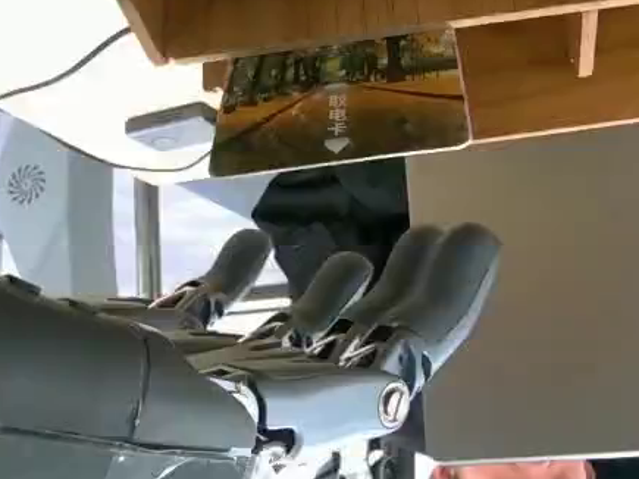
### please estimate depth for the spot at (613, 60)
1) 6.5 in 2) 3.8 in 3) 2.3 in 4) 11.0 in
1

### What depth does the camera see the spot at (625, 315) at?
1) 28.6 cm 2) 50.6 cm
1

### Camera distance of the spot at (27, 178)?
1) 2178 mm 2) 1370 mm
2

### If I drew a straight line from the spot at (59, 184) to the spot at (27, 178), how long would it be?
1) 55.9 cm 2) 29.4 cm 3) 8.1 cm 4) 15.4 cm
3

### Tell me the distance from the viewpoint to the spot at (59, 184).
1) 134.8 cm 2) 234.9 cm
1

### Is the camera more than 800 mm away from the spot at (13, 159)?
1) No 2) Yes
2

